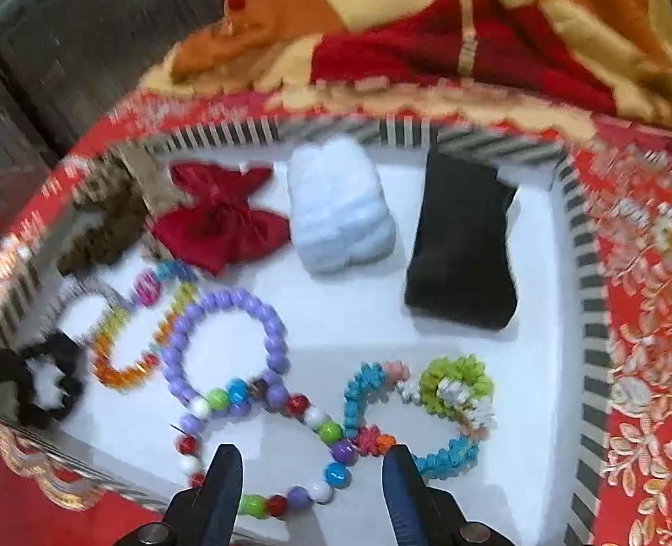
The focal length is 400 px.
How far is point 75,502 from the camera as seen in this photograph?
0.153 m

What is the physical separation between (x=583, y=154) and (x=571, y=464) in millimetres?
231

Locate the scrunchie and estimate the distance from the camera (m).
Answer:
(51, 381), 0.199 m

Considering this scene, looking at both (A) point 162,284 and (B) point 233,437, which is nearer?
(B) point 233,437

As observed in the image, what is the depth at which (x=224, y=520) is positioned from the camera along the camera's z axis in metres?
0.083

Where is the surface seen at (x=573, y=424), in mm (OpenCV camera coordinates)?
(97, 55, 133)

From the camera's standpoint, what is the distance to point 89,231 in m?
0.242

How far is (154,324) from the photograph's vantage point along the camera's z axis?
210mm

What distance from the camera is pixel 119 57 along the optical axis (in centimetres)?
70.6

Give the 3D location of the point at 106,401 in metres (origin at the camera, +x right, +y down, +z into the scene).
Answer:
(-0.125, 0.065, 0.185)

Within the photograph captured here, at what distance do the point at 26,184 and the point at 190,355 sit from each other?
1.419 metres

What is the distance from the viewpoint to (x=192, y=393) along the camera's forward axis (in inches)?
6.91

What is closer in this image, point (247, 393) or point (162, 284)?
point (247, 393)

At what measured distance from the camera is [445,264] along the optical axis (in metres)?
0.169

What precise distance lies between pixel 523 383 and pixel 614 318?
70mm

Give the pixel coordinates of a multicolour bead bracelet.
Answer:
(332, 432)

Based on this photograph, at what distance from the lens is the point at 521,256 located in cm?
20.1

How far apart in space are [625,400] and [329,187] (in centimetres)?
17.8

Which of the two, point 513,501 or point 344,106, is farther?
point 344,106
